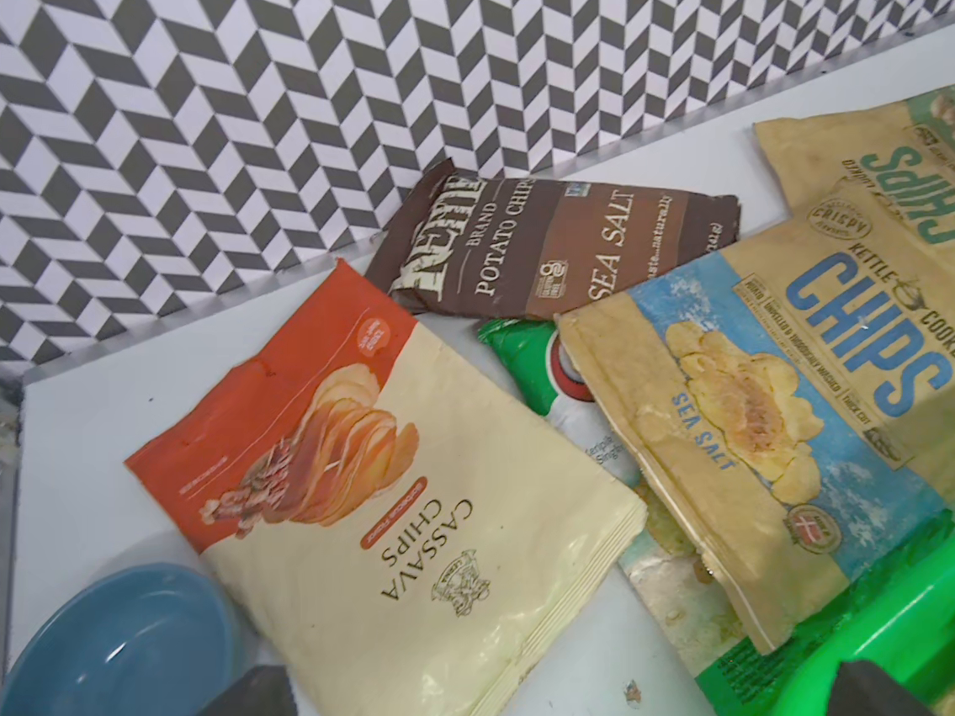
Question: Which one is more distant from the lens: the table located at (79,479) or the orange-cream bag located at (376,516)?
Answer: The table, it's more distant.

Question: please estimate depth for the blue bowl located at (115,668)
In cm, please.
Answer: It's about 32.2 centimetres away.

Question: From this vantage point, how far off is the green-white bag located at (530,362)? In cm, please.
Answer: Close to 36.9 centimetres.

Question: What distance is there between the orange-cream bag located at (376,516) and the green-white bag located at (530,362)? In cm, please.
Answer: That's roughly 12.9 centimetres.

